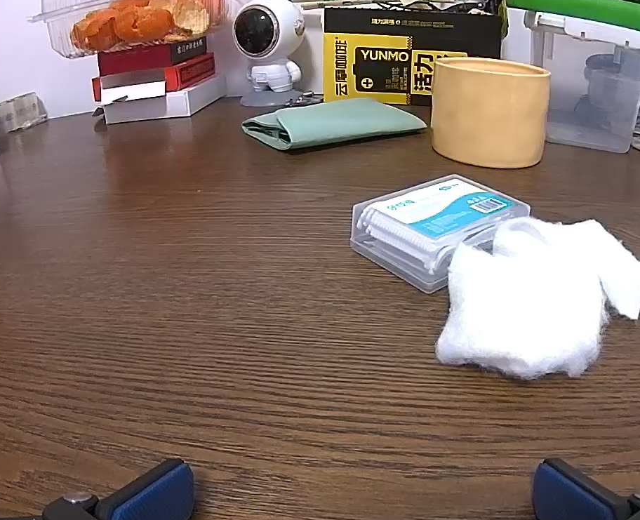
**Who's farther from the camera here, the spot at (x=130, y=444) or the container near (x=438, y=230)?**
the container near (x=438, y=230)

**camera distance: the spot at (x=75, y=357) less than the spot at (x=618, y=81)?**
yes

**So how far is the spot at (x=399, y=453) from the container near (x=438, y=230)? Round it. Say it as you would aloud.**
eleven centimetres

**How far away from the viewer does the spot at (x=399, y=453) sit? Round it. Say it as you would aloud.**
sixteen centimetres

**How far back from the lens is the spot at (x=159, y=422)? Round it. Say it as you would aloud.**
seventeen centimetres

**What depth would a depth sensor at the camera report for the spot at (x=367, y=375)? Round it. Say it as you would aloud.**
nineteen centimetres

